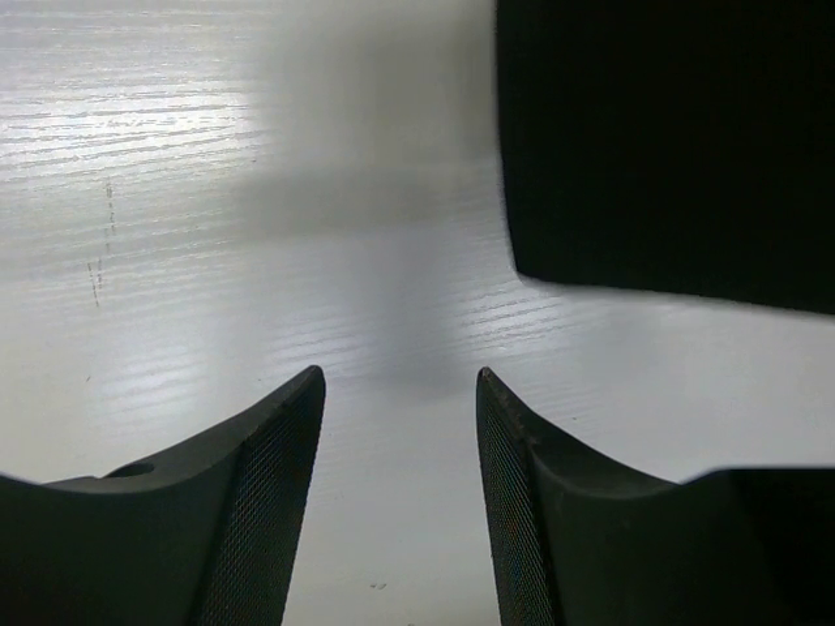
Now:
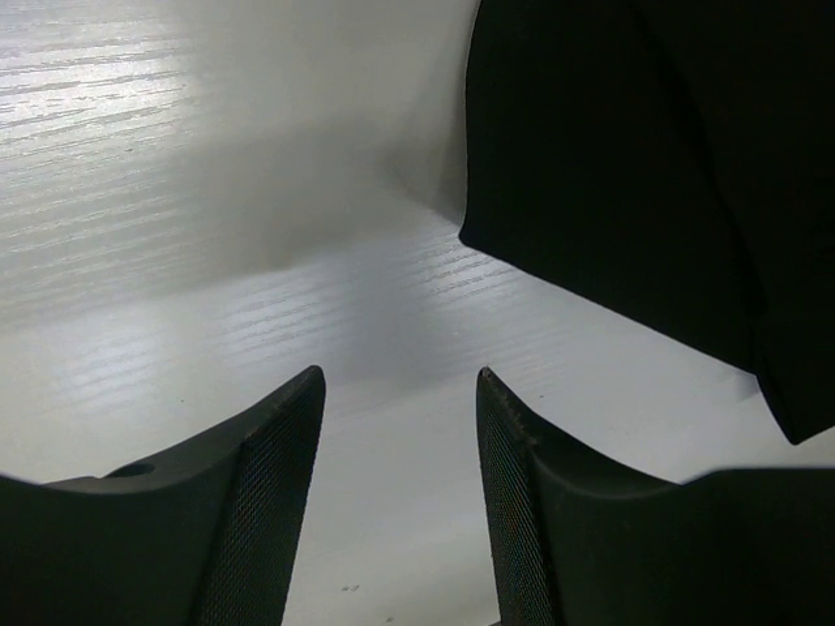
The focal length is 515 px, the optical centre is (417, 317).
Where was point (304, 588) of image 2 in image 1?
[336, 579]
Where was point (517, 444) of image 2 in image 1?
on the gripper
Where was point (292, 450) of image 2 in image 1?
on the gripper
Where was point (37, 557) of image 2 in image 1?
on the gripper
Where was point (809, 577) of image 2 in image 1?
on the gripper
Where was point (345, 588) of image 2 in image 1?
[373, 585]
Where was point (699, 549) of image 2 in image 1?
on the gripper
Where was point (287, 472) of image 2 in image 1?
on the gripper
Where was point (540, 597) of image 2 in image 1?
on the gripper
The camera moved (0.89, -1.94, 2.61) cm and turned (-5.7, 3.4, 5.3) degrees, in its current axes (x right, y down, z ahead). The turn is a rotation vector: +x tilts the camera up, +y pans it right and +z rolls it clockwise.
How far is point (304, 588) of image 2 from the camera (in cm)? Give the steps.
Match in image 1: (336, 579)
Lens distortion: small
Corrected for the turn = (336, 579) rotated by (5.7, -3.4, -5.3) degrees = (330, 527)
Disparity in y = 527 - 588 = -61 px
Pixels from centre = 527 - 317 = 210 px
Depth = (focal length * move down - pixels from centre * move ahead) / disparity = (515 * (-1.94) - 210 * 2.61) / (-61) = (-999.1 - 548.1) / (-61) = -1547.2 / (-61) = 25.4 cm
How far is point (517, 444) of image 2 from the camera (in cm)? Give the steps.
Match in image 1: it moves with the camera, so can't triangulate
Estimated depth ≈ 9.1 cm
